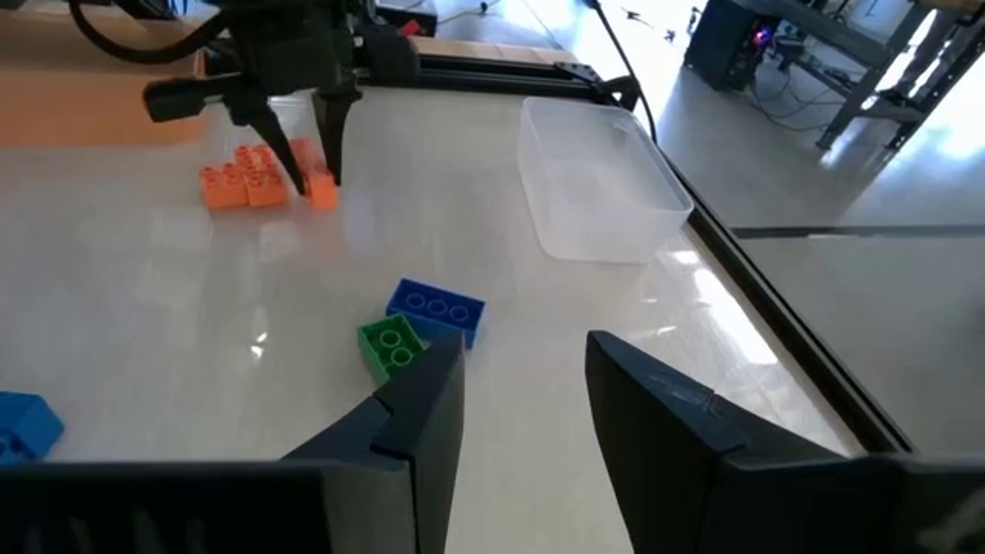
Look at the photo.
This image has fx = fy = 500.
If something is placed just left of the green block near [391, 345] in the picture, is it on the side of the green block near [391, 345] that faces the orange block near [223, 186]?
yes

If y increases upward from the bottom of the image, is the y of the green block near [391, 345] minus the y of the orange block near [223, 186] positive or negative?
negative

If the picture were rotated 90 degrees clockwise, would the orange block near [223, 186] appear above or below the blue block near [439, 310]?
above

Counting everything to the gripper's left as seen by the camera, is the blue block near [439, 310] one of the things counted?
yes

